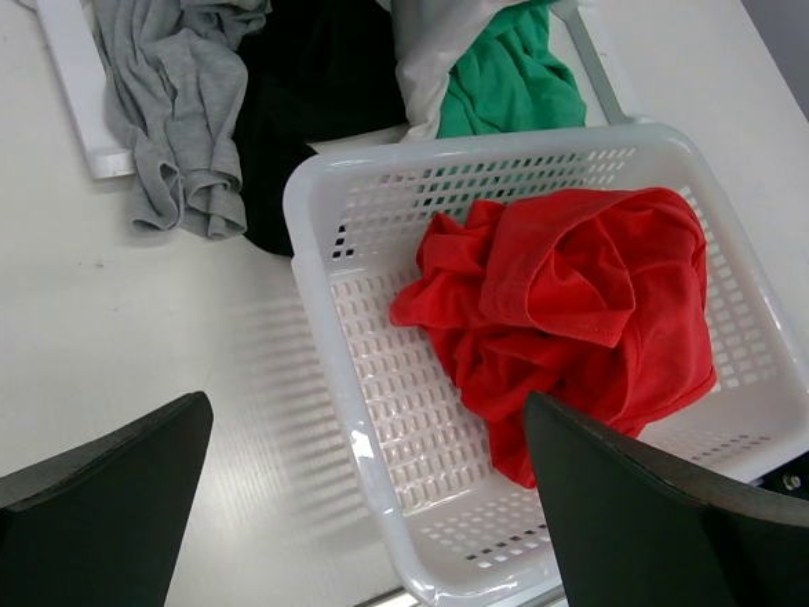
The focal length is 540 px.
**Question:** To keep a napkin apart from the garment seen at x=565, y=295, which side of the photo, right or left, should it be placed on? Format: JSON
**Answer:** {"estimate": "left"}

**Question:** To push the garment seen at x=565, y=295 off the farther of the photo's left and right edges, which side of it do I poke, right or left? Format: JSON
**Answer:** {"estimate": "right"}

